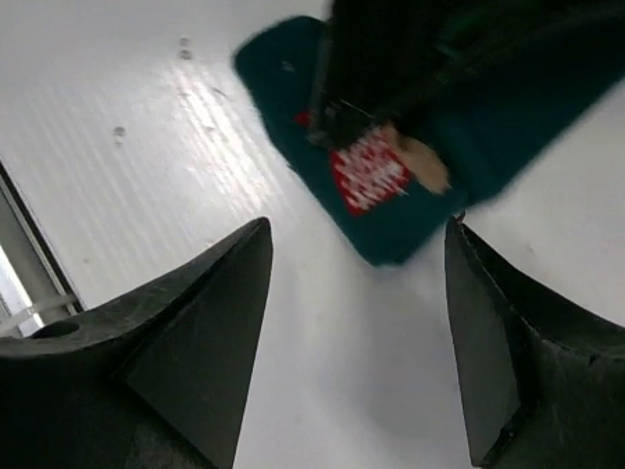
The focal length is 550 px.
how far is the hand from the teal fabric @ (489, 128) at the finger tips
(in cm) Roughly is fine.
8 centimeters.
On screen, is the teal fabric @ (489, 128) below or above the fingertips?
Above.
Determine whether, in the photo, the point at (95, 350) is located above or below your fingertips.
Below.
